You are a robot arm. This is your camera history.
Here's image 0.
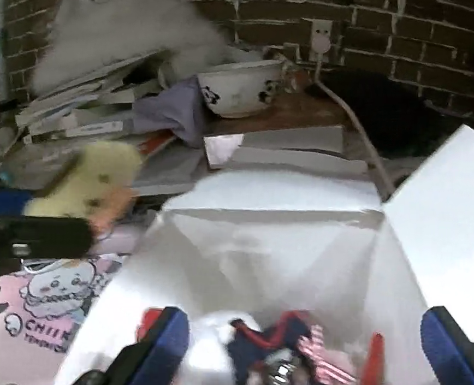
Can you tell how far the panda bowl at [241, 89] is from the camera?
It's roughly 380 mm from the lens.
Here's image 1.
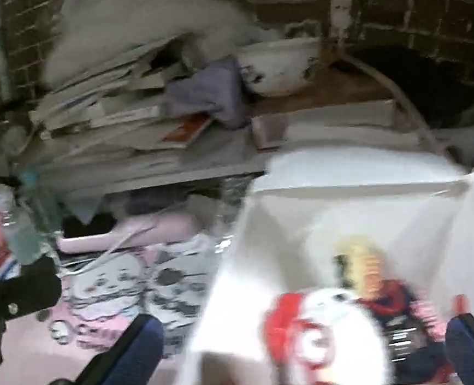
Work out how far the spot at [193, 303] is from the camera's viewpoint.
About 325 mm.
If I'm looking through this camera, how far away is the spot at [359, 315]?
Depth: 136 mm.
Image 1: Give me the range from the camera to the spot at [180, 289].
The depth is 344 mm.
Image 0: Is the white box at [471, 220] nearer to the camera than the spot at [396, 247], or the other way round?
The white box at [471, 220] is nearer.
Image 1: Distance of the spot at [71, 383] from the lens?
Roughly 68 mm from the viewpoint.
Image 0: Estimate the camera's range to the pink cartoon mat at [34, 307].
Close to 329 mm.
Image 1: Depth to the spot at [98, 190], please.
Maybe 415 mm.
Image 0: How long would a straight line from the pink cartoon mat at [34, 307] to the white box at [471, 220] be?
I get 424 mm.
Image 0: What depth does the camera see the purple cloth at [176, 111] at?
Somewhere near 431 mm.
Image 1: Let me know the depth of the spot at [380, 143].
The spot at [380, 143] sits about 318 mm away.
